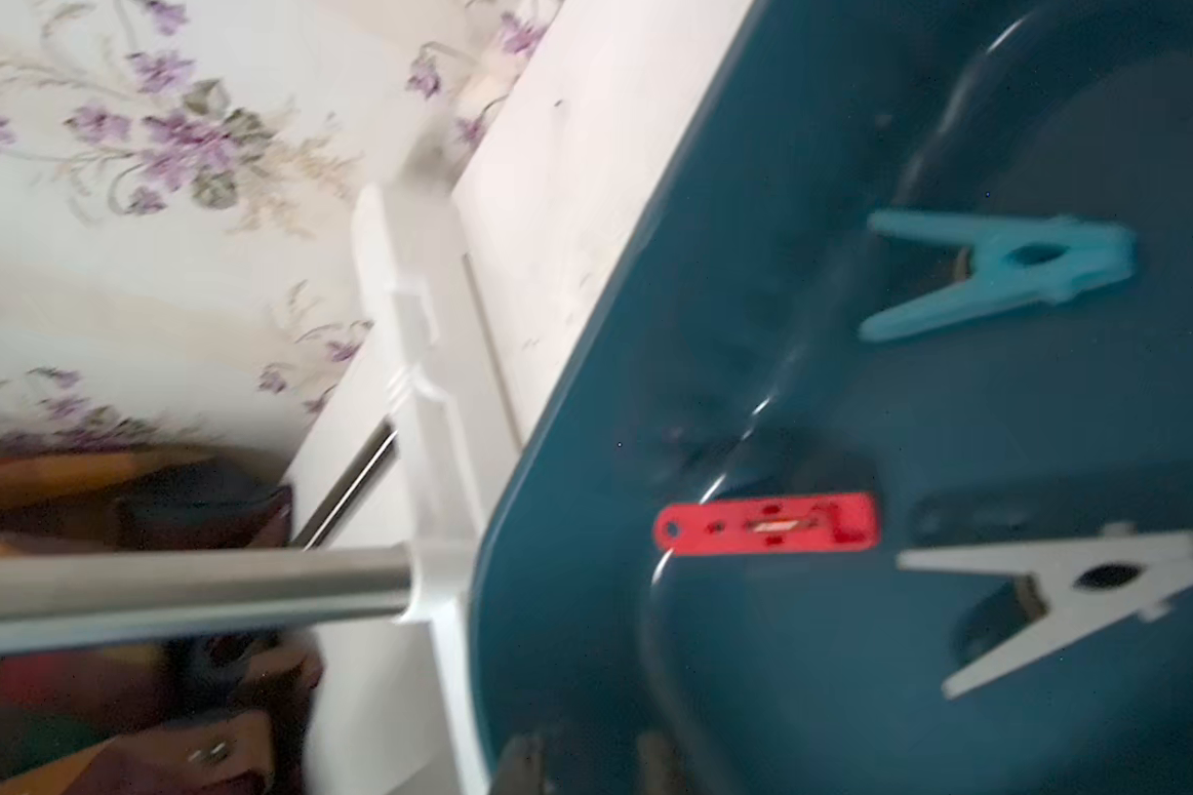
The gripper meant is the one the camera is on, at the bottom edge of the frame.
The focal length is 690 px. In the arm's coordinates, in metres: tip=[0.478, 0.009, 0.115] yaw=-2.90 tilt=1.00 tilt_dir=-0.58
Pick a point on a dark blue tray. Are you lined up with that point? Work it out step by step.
Dark blue tray: pixel (1178, 3)
Spot straight below the gripper: (912, 675)
Offset right in the image ≈ 0.067 m
Offset up in the image ≈ 0.129 m
Image right, in the arm's axes = (cos(yaw), sin(yaw)) = (cos(-2.90), sin(-2.90)) = (-0.971, -0.239)
Image up, in the arm's axes = (-sin(yaw), cos(yaw)) = (0.239, -0.971)
Move = offset right * image right + offset up * image up = 0.067 * (-0.971, -0.239) + 0.129 * (0.239, -0.971) = (-0.034, -0.141) m
Goal = tip + move = (0.478, 0.009) + (-0.034, -0.141) = (0.444, -0.132) m
Length of the move = sqrt((-0.034)^2 + (-0.141)^2) = 0.145 m
Lined up (within 0.02 m)? 0.145 >= 0.02, so no
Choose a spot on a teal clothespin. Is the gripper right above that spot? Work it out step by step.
Teal clothespin: pixel (1034, 260)
Spot straight below the gripper: (912, 675)
Offset right in the image ≈ 0.037 m
Offset up in the image ≈ 0.086 m
Image right, in the arm's axes = (cos(yaw), sin(yaw)) = (cos(-2.90), sin(-2.90)) = (-0.971, -0.239)
Image up, in the arm's axes = (-sin(yaw), cos(yaw)) = (0.239, -0.971)
Move = offset right * image right + offset up * image up = 0.037 * (-0.971, -0.239) + 0.086 * (0.239, -0.971) = (-0.015, -0.092) m
Goal = tip + move = (0.478, 0.009) + (-0.015, -0.092) = (0.463, -0.083) m
Length of the move = sqrt((-0.015)^2 + (-0.092)^2) = 0.093 m
Lined up (within 0.02 m)? 0.093 >= 0.02, so no
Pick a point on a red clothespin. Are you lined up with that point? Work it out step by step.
Red clothespin: pixel (760, 524)
Spot straight below the gripper: (912, 675)
Offset right in the image ≈ -0.029 m
Offset up in the image ≈ 0.033 m
Image right, in the arm's axes = (cos(yaw), sin(yaw)) = (cos(-2.90), sin(-2.90)) = (-0.971, -0.239)
Image up, in the arm's axes = (-sin(yaw), cos(yaw)) = (0.239, -0.971)
Move = offset right * image right + offset up * image up = -0.029 * (-0.971, -0.239) + 0.033 * (0.239, -0.971) = (0.036, -0.025) m
Goal = tip + move = (0.478, 0.009) + (0.036, -0.025) = (0.514, -0.016) m
Length of the move = sqrt(0.036^2 + (-0.025)^2) = 0.044 m
Lined up (within 0.02 m)? 0.044 >= 0.02, so no
